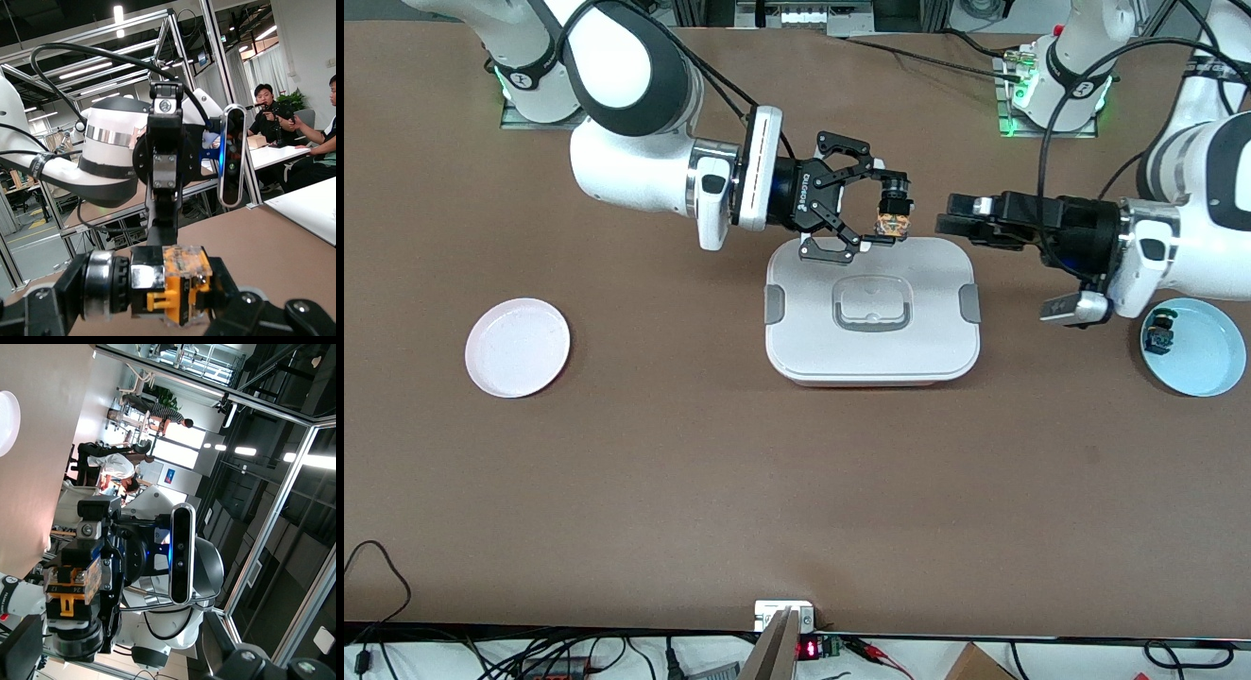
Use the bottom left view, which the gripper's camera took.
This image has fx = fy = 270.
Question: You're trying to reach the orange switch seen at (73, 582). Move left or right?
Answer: left

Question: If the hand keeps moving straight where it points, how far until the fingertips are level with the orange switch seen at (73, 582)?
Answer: 1.6 cm

